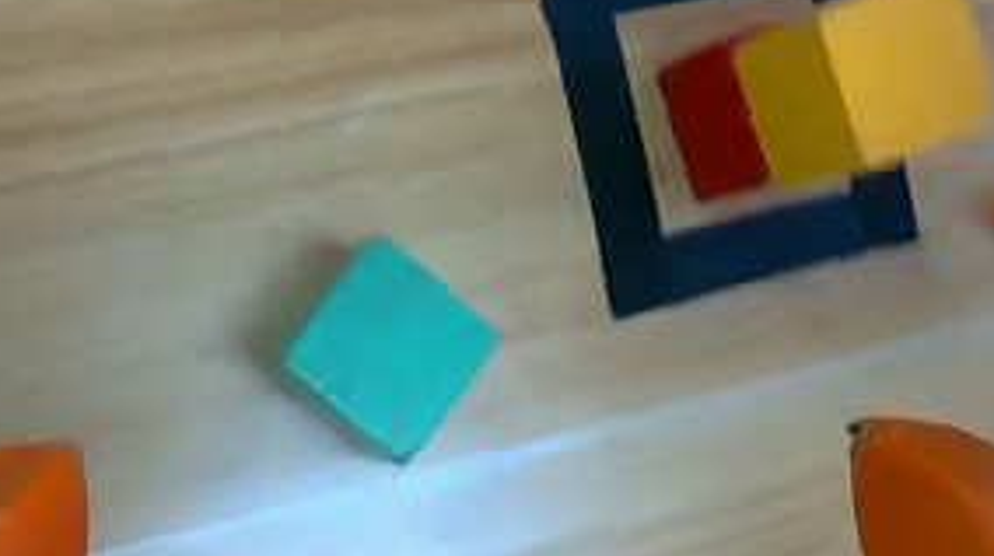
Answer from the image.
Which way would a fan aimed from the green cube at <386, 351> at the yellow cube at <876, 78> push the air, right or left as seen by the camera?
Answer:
Right.
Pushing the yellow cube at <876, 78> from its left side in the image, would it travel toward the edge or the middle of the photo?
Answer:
The edge.
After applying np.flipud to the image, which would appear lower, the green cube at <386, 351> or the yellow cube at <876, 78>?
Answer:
The yellow cube.
